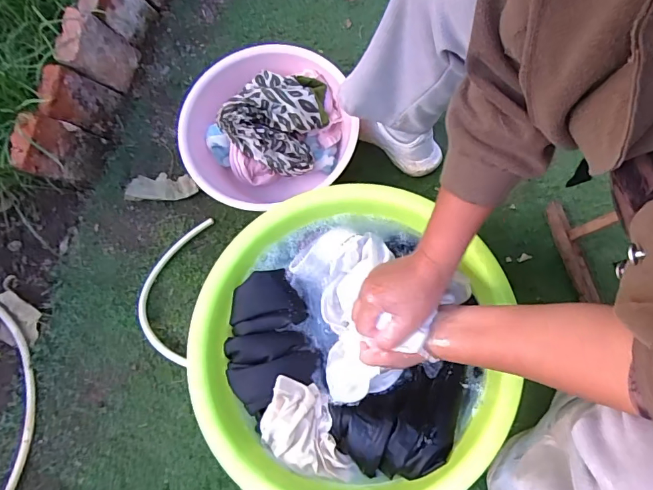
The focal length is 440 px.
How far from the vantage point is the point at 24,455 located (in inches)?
33.90

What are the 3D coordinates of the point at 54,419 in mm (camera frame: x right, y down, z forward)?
(-502, 323, 875)

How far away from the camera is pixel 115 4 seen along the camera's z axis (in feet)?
3.195

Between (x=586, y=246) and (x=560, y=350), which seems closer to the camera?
(x=560, y=350)

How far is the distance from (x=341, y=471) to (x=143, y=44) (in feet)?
3.270

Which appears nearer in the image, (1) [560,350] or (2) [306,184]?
(1) [560,350]

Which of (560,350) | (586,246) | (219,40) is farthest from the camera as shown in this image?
(219,40)

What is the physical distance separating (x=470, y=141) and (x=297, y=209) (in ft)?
1.205

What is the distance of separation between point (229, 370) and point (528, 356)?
44.8cm

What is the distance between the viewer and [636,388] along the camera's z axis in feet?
1.105

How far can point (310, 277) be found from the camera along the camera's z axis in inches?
29.06

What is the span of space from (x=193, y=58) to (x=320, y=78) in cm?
35.6

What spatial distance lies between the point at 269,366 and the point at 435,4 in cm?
52.5

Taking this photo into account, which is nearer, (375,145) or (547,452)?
(547,452)

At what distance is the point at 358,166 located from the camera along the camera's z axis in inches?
36.66

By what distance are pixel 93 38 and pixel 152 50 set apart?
166 millimetres

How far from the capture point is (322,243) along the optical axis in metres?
0.748

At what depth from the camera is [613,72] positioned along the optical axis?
0.783 feet

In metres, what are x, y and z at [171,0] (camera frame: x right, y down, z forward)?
(-0.367, -0.585, 1.103)

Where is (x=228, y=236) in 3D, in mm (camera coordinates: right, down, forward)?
(-198, -19, 932)

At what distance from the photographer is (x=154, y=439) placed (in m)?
0.834

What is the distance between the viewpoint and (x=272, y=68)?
0.895m

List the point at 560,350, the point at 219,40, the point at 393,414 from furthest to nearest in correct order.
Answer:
the point at 219,40
the point at 393,414
the point at 560,350
